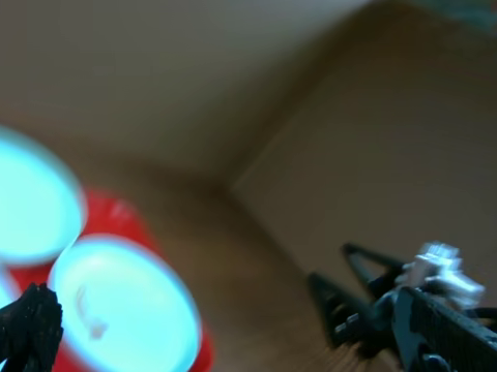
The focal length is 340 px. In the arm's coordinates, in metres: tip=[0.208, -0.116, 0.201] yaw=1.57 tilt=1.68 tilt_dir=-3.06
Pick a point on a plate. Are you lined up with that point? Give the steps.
Plate: at (129, 314)
Where the gripper would land if lowered straight down: below the picture
Offset right in the picture: about 0.039 m
Offset up in the picture: about 0.230 m
Picture right, in the arm's axes = (cos(yaw), sin(yaw)) = (cos(1.57), sin(1.57)) = (0.001, 1.000)
Picture up, in the arm's axes = (-sin(yaw), cos(yaw)) = (-1.000, 0.001)
Move = offset right * picture right + offset up * picture up = 0.039 * (0.001, 1.000) + 0.230 * (-1.000, 0.001) = (-0.230, 0.039) m
Target = tip + move = (0.208, -0.116) + (-0.230, 0.039) = (-0.022, -0.077) m
Length of the move = sqrt((-0.230)^2 + 0.039^2) = 0.233 m
Lined up (within 0.02 m)? 0.233 >= 0.02, so no
